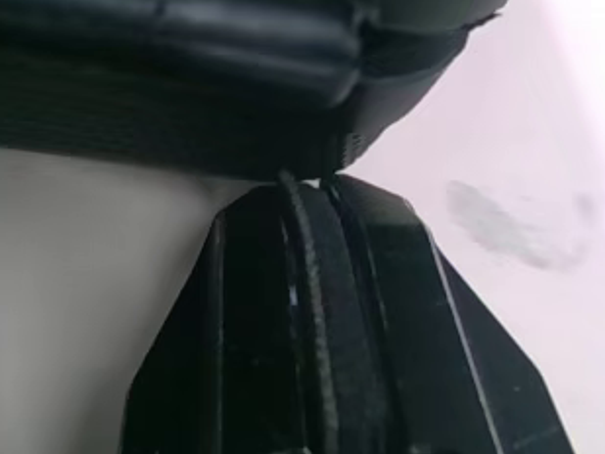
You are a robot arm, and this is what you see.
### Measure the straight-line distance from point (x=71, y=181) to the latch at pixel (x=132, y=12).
About 35 millimetres

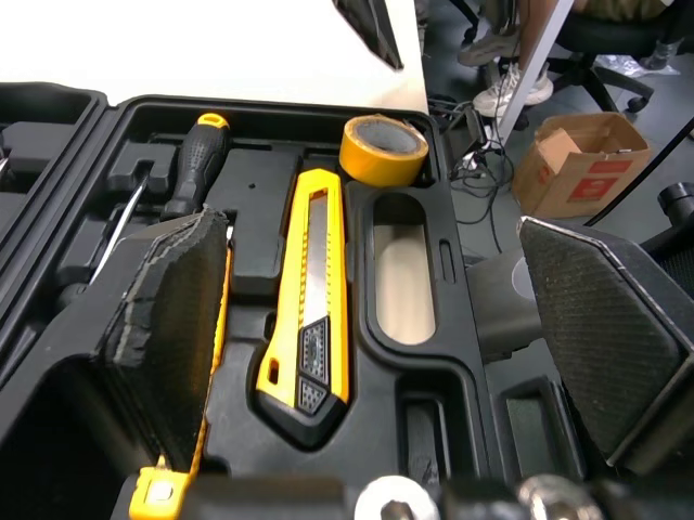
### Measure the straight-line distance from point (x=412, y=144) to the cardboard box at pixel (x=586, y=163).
About 940 millimetres

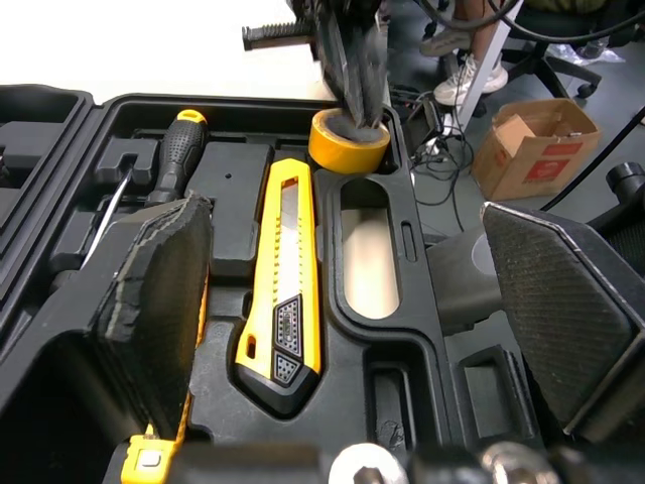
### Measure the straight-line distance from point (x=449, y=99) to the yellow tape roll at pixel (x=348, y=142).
About 1224 millimetres

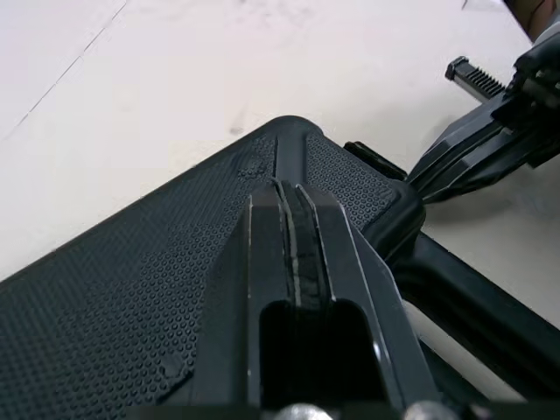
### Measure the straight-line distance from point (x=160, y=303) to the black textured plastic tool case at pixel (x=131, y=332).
About 9 millimetres

